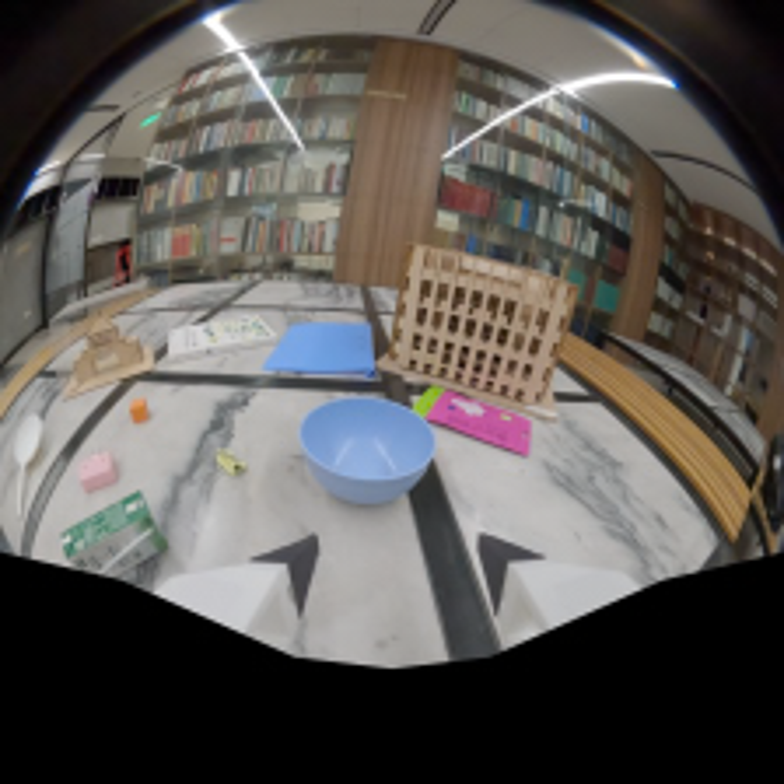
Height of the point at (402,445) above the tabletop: 37 mm.
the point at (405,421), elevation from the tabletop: 62 mm.
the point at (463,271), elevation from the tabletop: 235 mm.
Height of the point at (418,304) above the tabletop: 152 mm.
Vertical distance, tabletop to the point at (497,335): 129 mm.
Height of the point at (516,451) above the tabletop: 0 mm.
